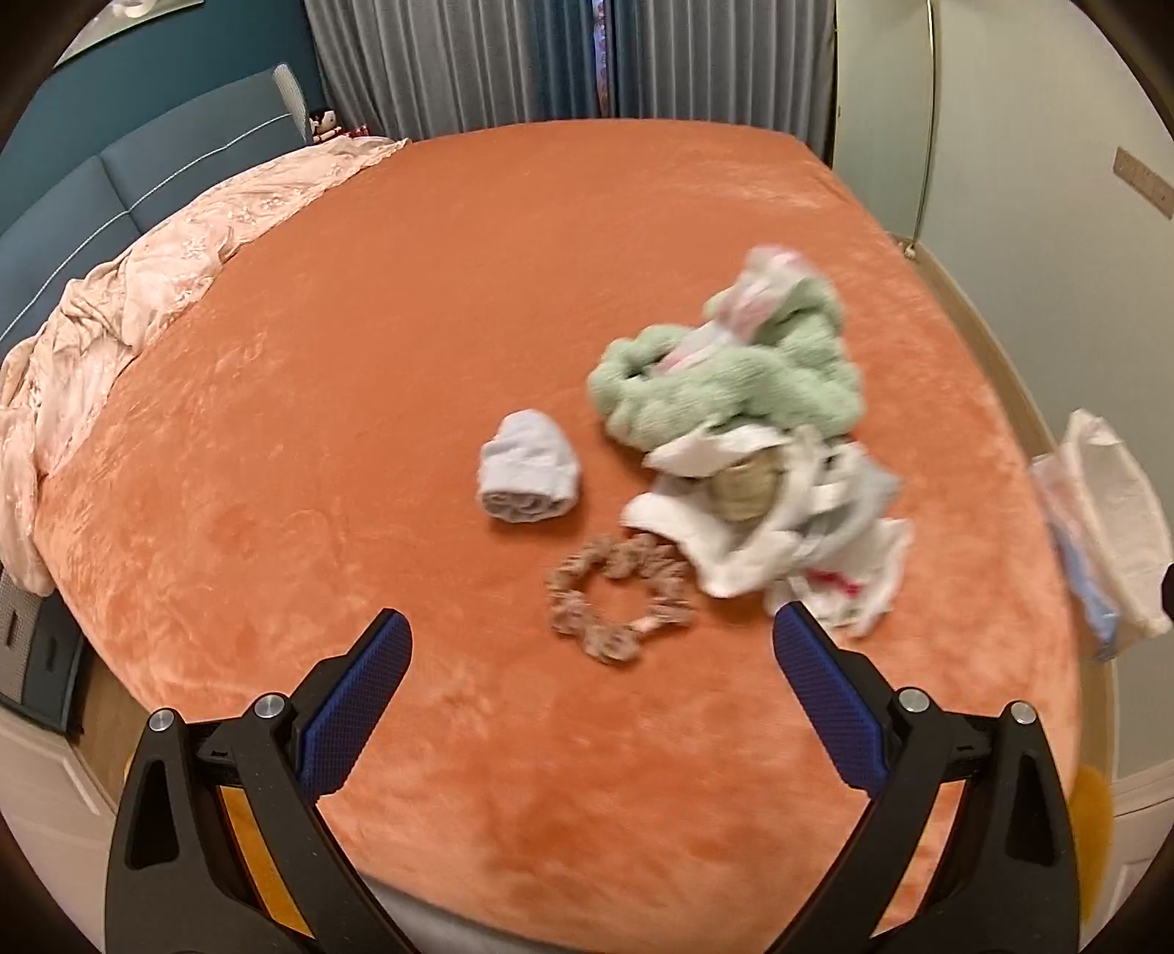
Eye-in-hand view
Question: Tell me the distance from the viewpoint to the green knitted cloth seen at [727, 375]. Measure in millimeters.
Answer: I'd say 219 mm.

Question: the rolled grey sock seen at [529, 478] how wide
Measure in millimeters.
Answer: 60 mm, roughly.

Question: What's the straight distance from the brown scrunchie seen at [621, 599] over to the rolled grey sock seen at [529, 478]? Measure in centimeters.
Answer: I'd say 8.5 cm.

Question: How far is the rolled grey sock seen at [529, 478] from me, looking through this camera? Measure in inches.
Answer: Roughly 10.0 in from the viewpoint.

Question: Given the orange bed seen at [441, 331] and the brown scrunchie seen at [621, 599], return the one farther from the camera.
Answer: My answer is the orange bed.

